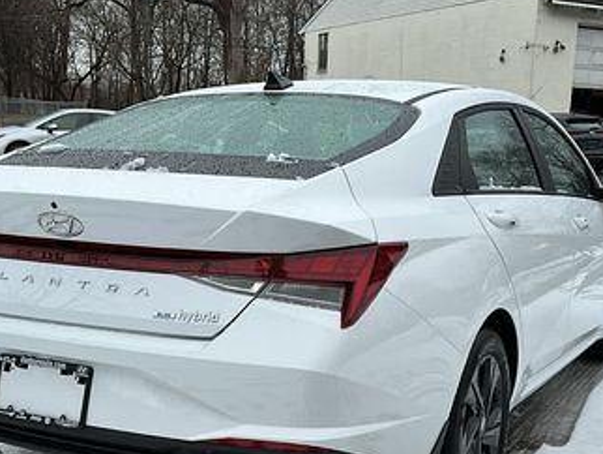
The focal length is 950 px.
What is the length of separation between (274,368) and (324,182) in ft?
1.99

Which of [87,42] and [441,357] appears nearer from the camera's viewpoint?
[441,357]

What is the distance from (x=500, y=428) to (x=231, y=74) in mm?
33323

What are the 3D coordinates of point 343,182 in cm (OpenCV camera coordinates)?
(13, -13, 288)

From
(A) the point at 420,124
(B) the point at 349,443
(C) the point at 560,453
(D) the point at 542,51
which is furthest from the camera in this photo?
(D) the point at 542,51

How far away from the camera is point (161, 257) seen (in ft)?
8.86

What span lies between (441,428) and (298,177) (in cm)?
93

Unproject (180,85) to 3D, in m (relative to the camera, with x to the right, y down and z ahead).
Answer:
(-9.14, -10.63, 73.03)

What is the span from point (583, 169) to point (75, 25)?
6909 centimetres

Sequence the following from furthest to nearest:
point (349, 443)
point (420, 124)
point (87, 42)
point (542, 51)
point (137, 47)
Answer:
point (87, 42) → point (137, 47) → point (542, 51) → point (420, 124) → point (349, 443)

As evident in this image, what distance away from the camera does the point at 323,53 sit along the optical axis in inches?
1630

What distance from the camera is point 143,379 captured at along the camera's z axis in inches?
104

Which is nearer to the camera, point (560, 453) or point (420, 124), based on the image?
point (420, 124)

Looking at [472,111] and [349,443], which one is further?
[472,111]

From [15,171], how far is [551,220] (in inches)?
88.8

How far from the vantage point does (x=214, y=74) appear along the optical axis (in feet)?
246

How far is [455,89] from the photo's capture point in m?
3.98

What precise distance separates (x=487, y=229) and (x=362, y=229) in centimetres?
87

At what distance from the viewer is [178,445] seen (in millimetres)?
2615

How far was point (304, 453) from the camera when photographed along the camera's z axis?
2.57m

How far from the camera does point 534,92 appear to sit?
29.4 metres

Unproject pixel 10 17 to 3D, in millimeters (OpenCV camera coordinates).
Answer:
(-19141, -13655, 63701)

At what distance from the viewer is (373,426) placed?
2.70m
